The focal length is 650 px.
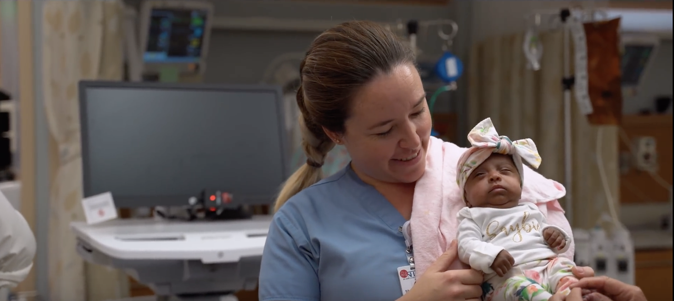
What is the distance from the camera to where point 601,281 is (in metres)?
1.00

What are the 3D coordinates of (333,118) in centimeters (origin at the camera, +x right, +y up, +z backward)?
(-1, 6, -123)

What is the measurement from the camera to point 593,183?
3535 millimetres

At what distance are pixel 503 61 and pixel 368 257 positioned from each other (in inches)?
121

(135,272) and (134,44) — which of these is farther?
(134,44)

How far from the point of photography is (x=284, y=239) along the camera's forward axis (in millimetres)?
1194

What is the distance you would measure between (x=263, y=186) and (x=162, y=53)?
1.15 m

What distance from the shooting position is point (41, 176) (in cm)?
324

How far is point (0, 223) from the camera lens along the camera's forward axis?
1.86m

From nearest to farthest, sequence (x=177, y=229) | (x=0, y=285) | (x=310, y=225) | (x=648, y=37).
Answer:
1. (x=310, y=225)
2. (x=0, y=285)
3. (x=177, y=229)
4. (x=648, y=37)

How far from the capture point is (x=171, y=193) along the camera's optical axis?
8.11ft

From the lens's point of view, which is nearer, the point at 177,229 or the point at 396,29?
the point at 177,229

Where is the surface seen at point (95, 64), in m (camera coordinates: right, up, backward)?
(-1.21, 0.43, -3.23)

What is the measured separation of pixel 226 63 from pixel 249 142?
56.6 inches

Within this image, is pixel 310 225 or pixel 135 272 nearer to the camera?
pixel 310 225

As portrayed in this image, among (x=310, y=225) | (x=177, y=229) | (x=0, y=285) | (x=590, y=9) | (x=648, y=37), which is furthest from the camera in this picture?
(x=648, y=37)

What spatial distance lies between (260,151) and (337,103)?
1.45 meters

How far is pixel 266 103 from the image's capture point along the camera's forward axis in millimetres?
2646

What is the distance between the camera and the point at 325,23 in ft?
13.2

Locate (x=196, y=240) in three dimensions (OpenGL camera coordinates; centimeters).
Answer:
(-46, -29, -210)

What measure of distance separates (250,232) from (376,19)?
2.33 meters

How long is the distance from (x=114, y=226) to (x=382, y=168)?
5.15ft

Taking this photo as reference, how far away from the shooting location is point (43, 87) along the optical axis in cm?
315
